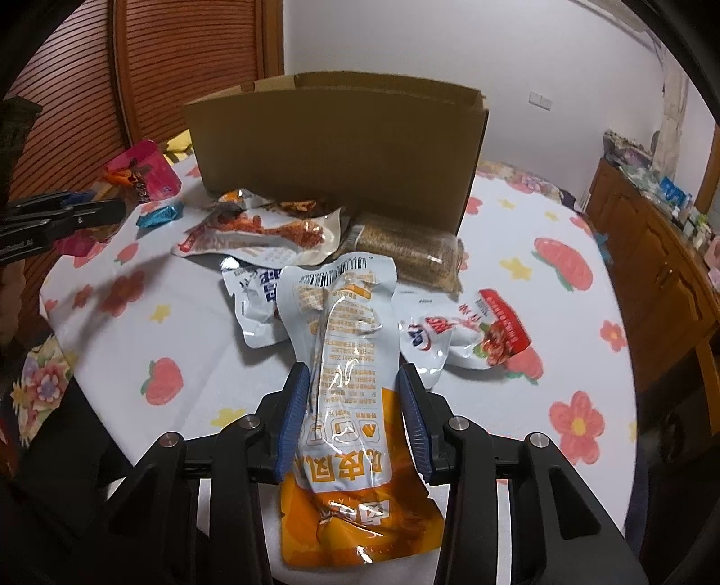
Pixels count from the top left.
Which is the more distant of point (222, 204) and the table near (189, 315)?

point (222, 204)

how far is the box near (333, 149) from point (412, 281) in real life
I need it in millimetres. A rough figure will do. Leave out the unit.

126

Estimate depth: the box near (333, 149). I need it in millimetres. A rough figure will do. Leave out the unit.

205

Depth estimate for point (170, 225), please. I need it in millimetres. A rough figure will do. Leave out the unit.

261

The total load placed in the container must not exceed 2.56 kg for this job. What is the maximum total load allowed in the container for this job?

2.56 kg

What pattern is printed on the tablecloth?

It has strawberries, flowers and stars printed on it.

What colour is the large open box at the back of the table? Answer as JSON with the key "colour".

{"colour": "brown"}

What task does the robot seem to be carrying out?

It seems to be picking up packaged items from the table, perhaps to put them in the box.

